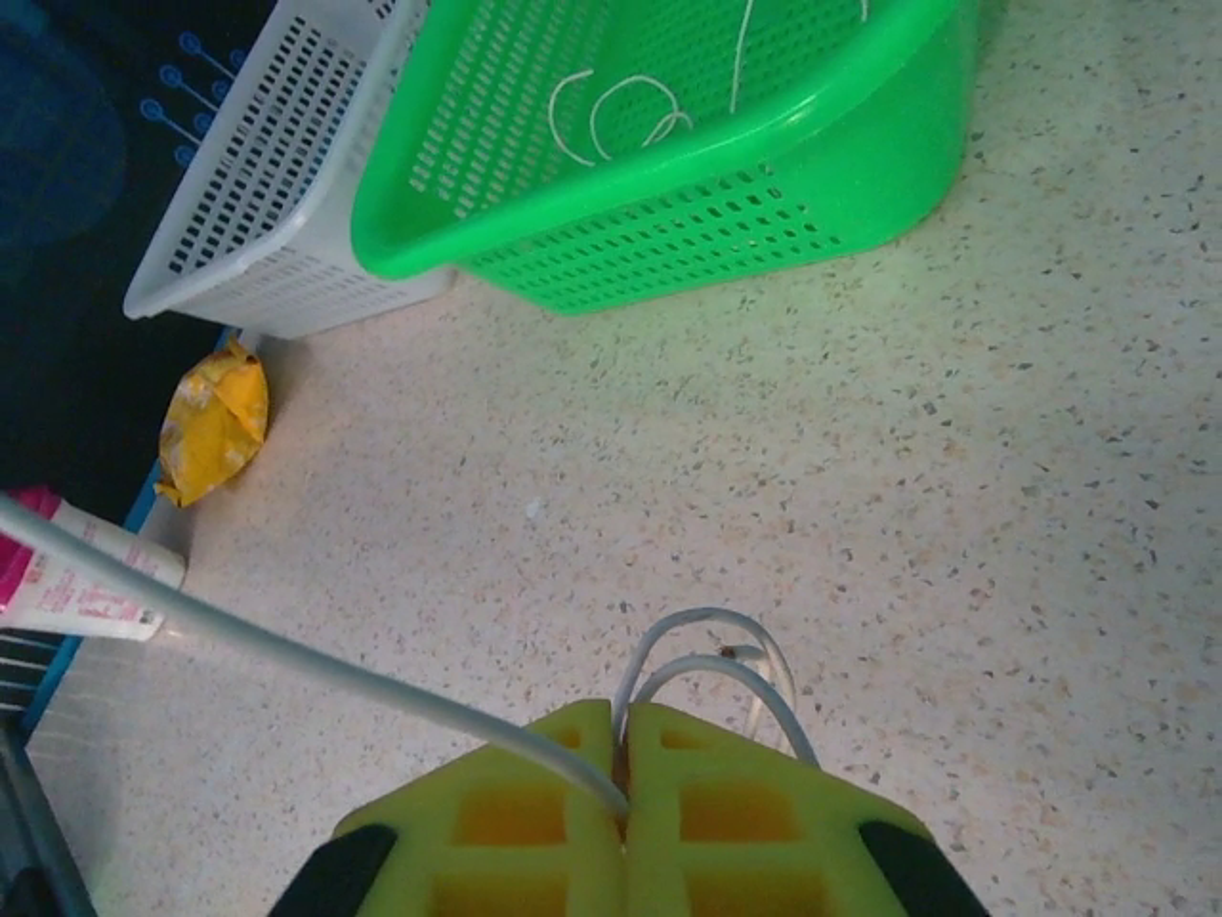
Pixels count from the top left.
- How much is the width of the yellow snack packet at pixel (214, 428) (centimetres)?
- 7.0 cm
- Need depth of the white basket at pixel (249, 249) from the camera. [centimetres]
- Close to 36.8 cm.
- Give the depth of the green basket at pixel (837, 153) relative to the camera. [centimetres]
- It's 20.7 cm away.
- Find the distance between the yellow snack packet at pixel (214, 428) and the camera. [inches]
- It's 19.7 in away.
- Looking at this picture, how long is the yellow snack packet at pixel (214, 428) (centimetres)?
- close to 10.0 cm
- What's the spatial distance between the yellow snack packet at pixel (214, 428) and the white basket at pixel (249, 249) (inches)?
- I'd say 7.1 in.
